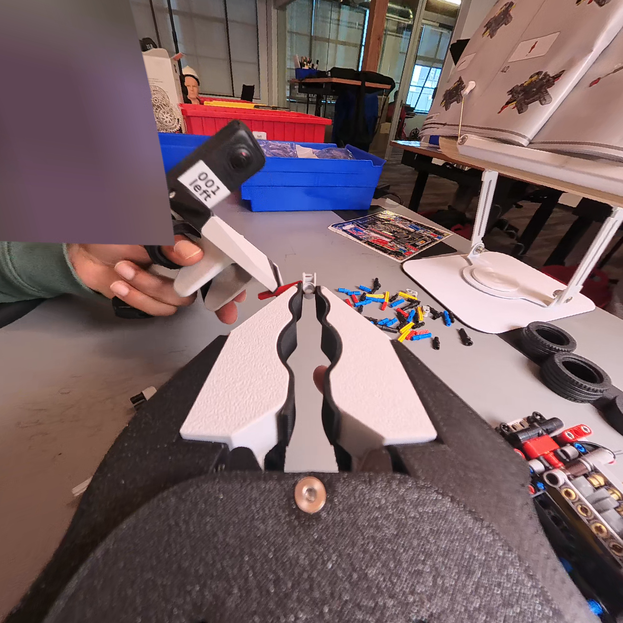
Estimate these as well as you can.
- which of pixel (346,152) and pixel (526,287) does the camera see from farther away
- pixel (346,152)
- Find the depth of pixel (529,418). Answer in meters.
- roughly 0.193 m
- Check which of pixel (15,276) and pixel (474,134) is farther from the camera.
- pixel (474,134)
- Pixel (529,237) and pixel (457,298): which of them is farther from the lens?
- pixel (529,237)
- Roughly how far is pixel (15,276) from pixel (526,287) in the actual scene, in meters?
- roughly 0.578 m
